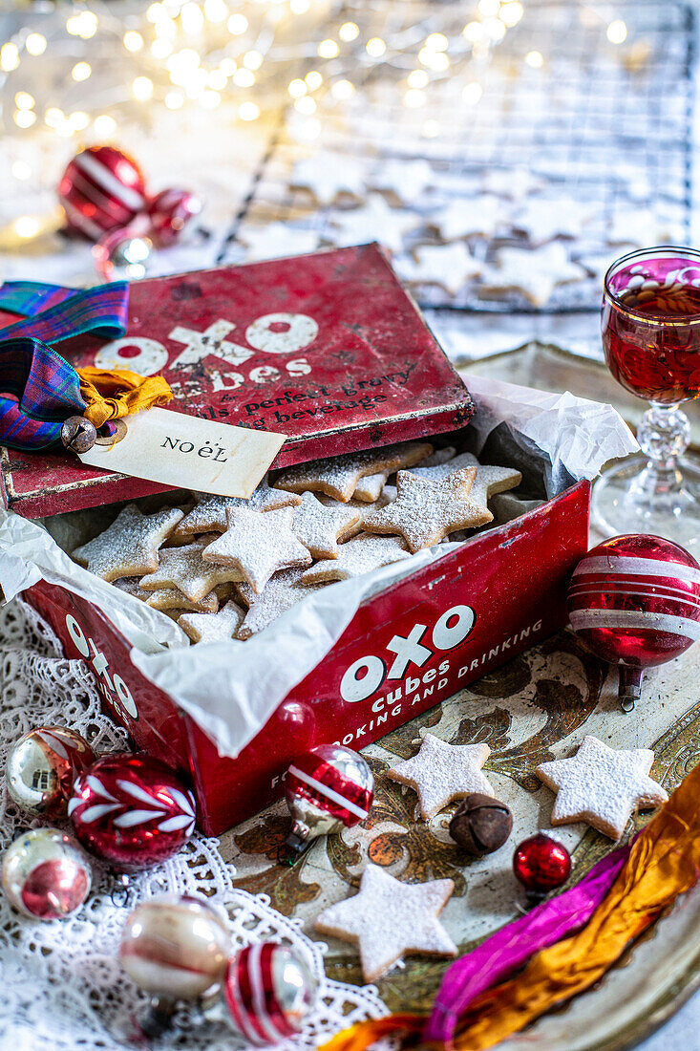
> distance camera the candy-stripe bauble at pixel (x=132, y=811)
I need it in cm. Answer in a sentence.
I'd estimate 61.2 centimeters.
> How far from the camera would you say the noël gift tag is? I need it in cm. Tell me briefly.
Roughly 70.3 centimeters from the viewpoint.
> Can you estimate how far the noël gift tag at pixel (x=188, y=453) is from the candy-stripe bauble at pixel (x=132, y=811)? I need it in cm. Tell me briefly.
About 17.6 centimeters.
> Which of pixel (x=645, y=703) and pixel (x=294, y=635) is the camera farther from? Answer in a sentence.
It's pixel (x=645, y=703).
> 43 centimeters: is the red striped bauble at pixel (x=327, y=792) farther than that from the camera?
Yes.
